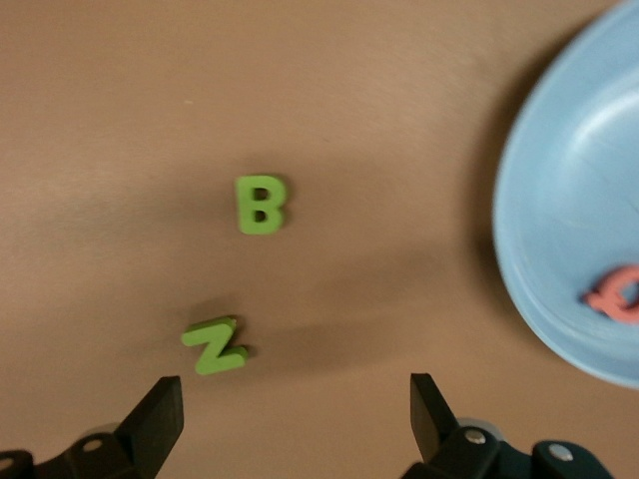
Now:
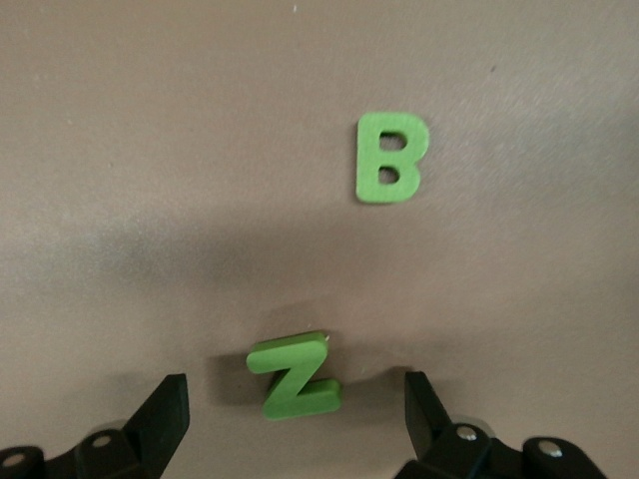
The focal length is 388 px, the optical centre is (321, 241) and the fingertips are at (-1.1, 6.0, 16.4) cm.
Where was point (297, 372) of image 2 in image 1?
[214, 344]
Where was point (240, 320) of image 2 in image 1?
[175, 312]
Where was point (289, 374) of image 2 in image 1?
[209, 345]
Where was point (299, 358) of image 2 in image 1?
[214, 335]
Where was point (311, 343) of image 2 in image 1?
[221, 325]
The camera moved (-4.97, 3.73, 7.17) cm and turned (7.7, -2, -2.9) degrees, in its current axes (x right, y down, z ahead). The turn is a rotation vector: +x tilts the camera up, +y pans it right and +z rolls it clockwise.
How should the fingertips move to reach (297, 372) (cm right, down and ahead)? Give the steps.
Same point in image 1: (214, 344)
Lens distortion: small
Without the rotation = (214, 344) rotated by (-7.7, 2, 2.9) degrees = (217, 395)
Disparity in x = 217 - 297 = -80 px
Pixels from centre = 217 - 321 = -104 px
Depth = (focal length · move right - pixels from centre · move ahead) / disparity = (388 · (-4.97) - (-104) · 7.17) / (-80) = (-1928.36 - (-745.68)) / (-80) = -1182.68 / (-80) = 14.8 cm
Right of the camera = (x - centre x) · depth / focal length = (297 - 321) · 14.8 / 388 = -0.9 cm
Down from the camera = (y - centre y) · depth / focal length = (372 - 241) · 14.8 / 388 = 5.0 cm
From the fingertips = (right, down, depth) - fingertips = (-0.9, 5.0, 14.8) - (-1.1, 6.0, 16.4) = (0.2, -1.0, -1.6) cm
Between the fingers? maybe
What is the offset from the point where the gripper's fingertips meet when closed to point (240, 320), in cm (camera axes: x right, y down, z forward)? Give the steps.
Same point in image 1: (175, 312)
Lens distortion: small
Without the rotation = (175, 312) rotated by (-7.7, 2, 2.9) degrees = (181, 359)
Disparity in x = 181 - 240 = -59 px
Pixels from centre = 181 - 321 = -140 px
Depth = (focal length · move right - pixels from centre · move ahead) / disparity = (388 · (-4.97) - (-140) · 7.17) / (-59) = (-1928.36 - (-1003.8)) / (-59) = -924.56 / (-59) = 15.7 cm
Right of the camera = (x - centre x) · depth / focal length = (240 - 321) · 15.7 / 388 = -3.3 cm
Down from the camera = (y - centre y) · depth / focal length = (320 - 241) · 15.7 / 388 = 3.2 cm
From the fingertips = (right, down, depth) - fingertips = (-3.3, 3.2, 15.7) - (-1.1, 6.0, 16.4) = (-2.2, -2.8, -0.7) cm
Between the fingers? no
